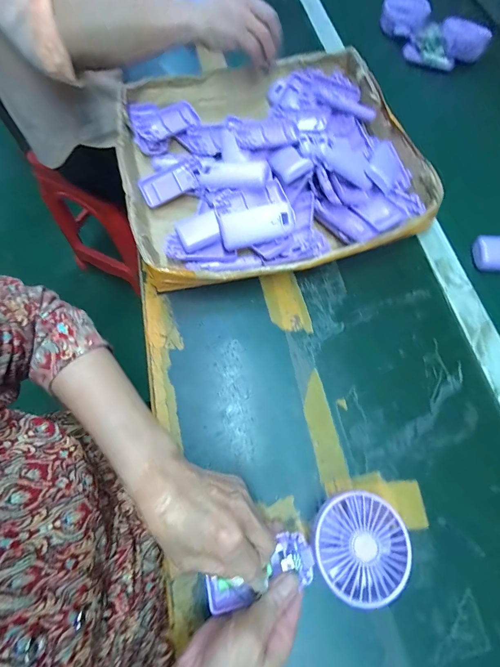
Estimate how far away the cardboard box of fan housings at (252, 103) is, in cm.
48.0
